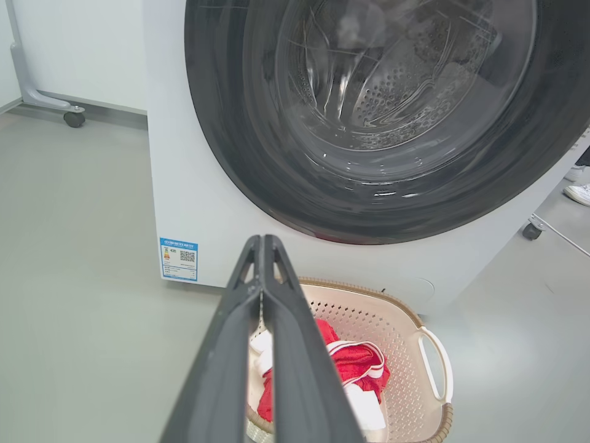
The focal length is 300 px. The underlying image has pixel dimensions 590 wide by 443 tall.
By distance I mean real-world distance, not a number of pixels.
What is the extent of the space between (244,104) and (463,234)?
0.417 m

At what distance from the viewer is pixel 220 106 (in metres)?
0.368

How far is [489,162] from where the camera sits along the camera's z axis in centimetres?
44.8

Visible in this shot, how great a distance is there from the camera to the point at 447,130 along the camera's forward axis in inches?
18.11

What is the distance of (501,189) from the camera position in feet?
1.509

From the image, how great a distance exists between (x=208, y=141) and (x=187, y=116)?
4.3 centimetres

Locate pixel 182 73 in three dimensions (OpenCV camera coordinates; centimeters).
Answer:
(-13.6, -18.0, 35.6)

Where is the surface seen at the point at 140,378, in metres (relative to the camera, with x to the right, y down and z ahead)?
(-0.251, 0.256, 0.449)

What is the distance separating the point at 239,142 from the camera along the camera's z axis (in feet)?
1.303

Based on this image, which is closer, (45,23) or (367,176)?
(367,176)

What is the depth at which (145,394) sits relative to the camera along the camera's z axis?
0.433m

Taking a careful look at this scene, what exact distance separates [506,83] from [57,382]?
0.761 metres

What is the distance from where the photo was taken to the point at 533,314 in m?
0.894

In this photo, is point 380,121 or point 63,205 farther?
point 63,205

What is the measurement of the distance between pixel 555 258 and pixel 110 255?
1.488 m

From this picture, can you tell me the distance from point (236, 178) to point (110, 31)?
0.746 meters

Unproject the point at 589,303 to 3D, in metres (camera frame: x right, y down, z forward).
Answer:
(0.962, 0.266, 1.029)

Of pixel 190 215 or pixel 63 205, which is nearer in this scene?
pixel 190 215

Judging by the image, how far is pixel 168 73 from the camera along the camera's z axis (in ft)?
1.171

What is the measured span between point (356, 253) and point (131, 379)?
435 mm

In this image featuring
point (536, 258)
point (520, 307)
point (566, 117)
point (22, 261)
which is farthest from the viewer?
point (536, 258)

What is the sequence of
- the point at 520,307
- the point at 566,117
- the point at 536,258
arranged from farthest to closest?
the point at 536,258, the point at 520,307, the point at 566,117

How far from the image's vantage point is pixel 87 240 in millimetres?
622
